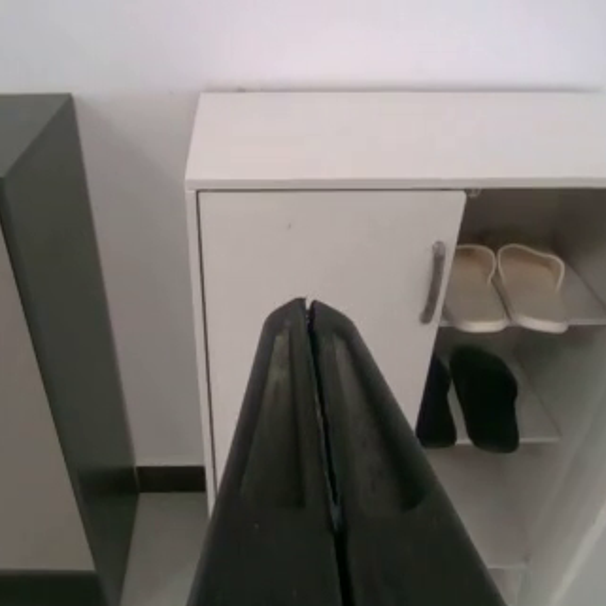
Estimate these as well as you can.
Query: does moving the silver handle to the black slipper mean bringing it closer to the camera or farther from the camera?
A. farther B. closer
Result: A
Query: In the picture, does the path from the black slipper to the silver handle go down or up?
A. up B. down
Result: A
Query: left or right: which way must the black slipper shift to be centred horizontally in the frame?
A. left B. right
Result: A
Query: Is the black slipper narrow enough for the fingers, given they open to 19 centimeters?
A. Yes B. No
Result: A
